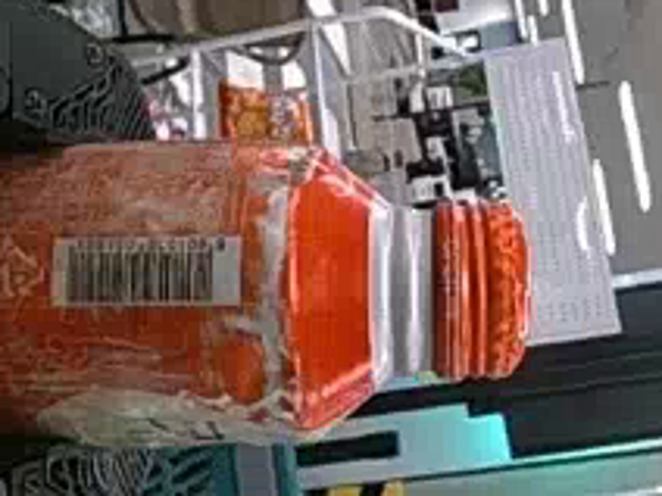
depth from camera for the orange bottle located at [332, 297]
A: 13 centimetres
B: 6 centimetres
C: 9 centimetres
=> A: 13 centimetres
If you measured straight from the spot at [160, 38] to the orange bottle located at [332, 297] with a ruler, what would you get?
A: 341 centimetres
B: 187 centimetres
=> B: 187 centimetres
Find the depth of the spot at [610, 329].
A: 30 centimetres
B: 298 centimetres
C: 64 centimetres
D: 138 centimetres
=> D: 138 centimetres
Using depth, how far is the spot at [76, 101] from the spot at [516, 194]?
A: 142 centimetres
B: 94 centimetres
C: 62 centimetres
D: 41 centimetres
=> A: 142 centimetres
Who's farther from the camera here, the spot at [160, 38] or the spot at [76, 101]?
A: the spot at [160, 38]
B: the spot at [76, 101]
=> A: the spot at [160, 38]
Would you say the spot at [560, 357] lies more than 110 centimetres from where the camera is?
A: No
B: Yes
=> B: Yes
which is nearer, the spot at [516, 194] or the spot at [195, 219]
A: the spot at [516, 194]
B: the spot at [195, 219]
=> B: the spot at [195, 219]
